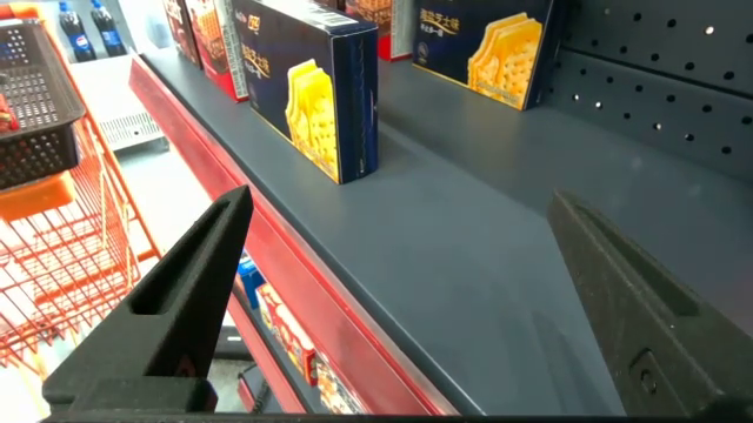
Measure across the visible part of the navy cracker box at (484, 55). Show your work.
Physical size: about 16.1 cm
Edges: (414, 55), (554, 55)
Apparent size = 554 - 414 = 140 px
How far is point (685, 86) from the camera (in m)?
0.32
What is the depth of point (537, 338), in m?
0.20
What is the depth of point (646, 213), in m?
0.27
